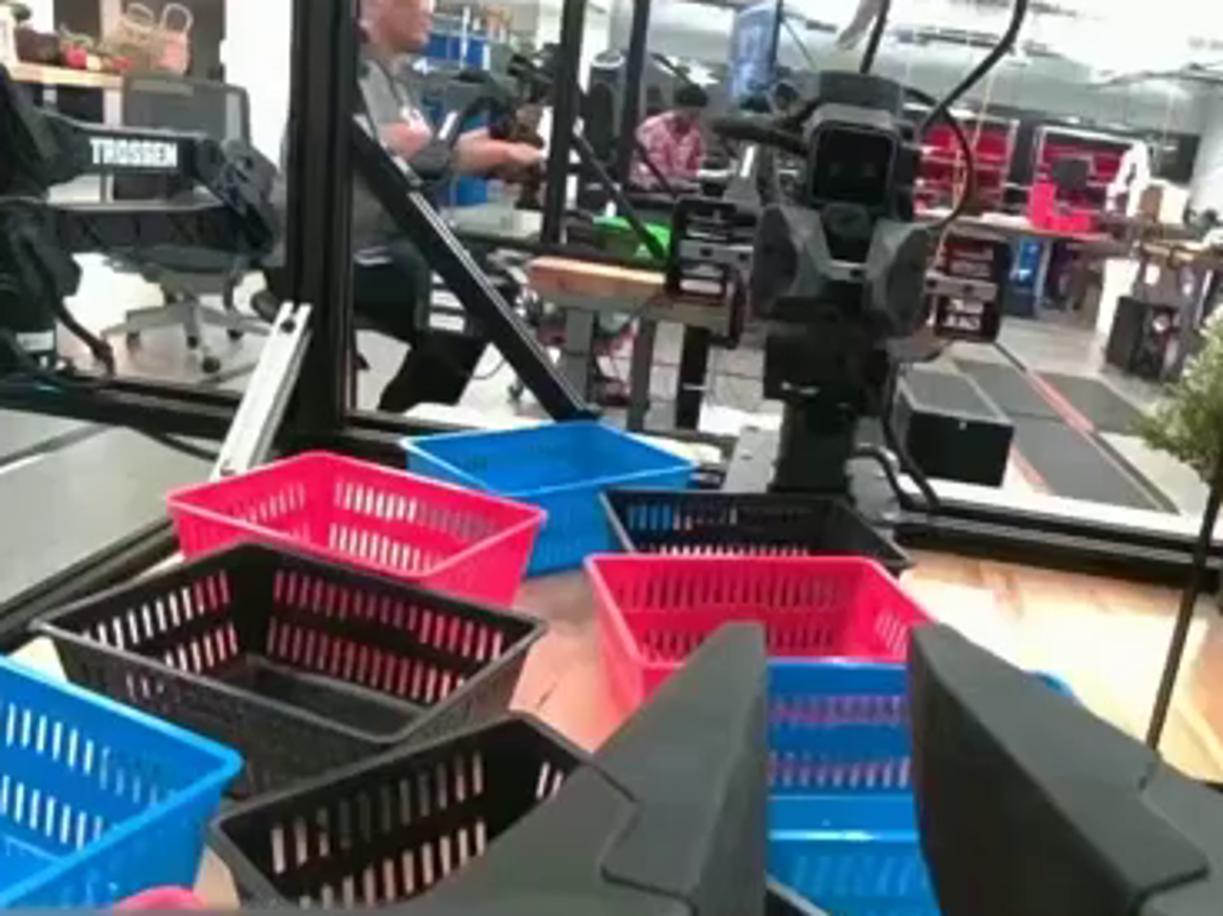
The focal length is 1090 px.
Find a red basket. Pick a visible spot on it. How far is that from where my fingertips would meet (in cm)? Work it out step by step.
Where the fingertips would meet: pixel (857, 684), depth ≈ 10.9 cm
Red basket: pixel (334, 507), depth ≈ 60.0 cm
Forward = object depth - fingertip depth = 60.0 - 10.9 = 49.1 cm
Right of the fingertips ≈ -24.2 cm
Down from the fingertips ≈ -1.4 cm
Distance = sqrt(forward^2 + right^2 + down^2) = sqrt(49.1^2 + (-24.2)^2 + (-1.4)^2) = 54.8 cm
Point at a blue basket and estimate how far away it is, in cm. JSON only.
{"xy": [548, 458], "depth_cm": 71.8}
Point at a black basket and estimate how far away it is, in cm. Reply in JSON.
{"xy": [274, 647], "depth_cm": 48.4}
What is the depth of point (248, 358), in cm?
75.5
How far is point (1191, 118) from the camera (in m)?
3.68
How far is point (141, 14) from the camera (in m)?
2.89
